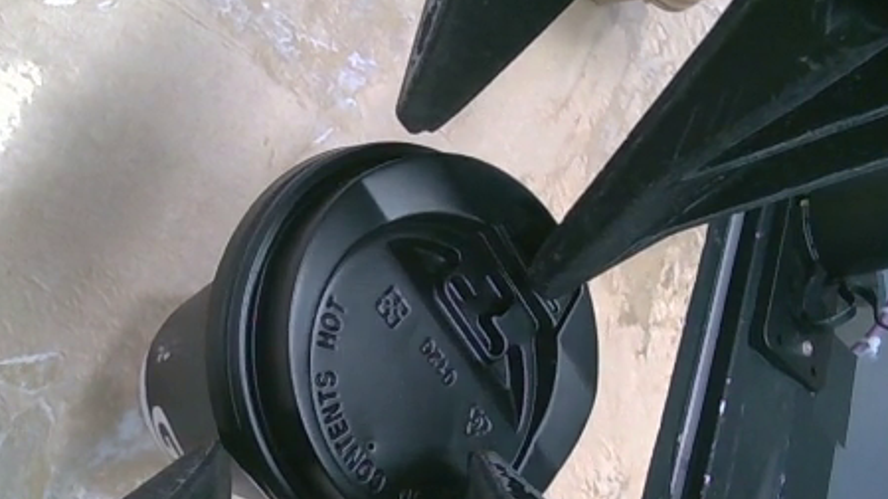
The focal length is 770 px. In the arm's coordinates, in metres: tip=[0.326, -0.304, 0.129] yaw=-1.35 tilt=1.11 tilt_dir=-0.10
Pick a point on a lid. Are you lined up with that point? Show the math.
Lid: at (386, 345)
Going straight down, the gripper lands at: (345, 464)
Offset right in the picture ≈ 0.005 m
Offset up in the picture ≈ 0.022 m
Picture right, in the arm's axes = (cos(yaw), sin(yaw)) = (cos(-1.35), sin(-1.35)) = (0.219, -0.976)
Picture up, in the arm's axes = (-sin(yaw), cos(yaw)) = (0.976, 0.219)
Move = offset right × picture right + offset up × picture up = 0.005 × (0.219, -0.976) + 0.022 × (0.976, 0.219) = (0.023, 0.000) m
Target = tip + move = (0.326, -0.304) + (0.023, 0.000) = (0.349, -0.304) m
Distance to move = √(0.023² + 0.000²) = 0.023 m
Lined up (within 0.02 m)? 0.023 ≥ 0.02, so no
